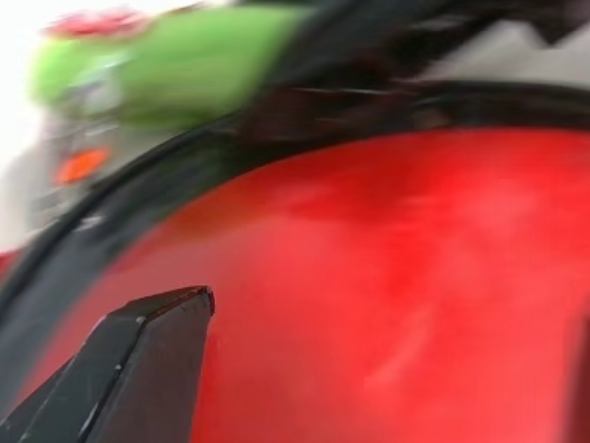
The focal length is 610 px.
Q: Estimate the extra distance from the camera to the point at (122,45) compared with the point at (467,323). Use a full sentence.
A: The point at (122,45) is more remote from the camera than the point at (467,323) by 52 millimetres.
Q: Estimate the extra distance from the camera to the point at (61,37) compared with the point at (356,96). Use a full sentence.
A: The point at (61,37) is more remote from the camera than the point at (356,96) by 43 millimetres.
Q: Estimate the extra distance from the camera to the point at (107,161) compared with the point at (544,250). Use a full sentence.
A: The point at (107,161) is more remote from the camera than the point at (544,250) by 52 millimetres.
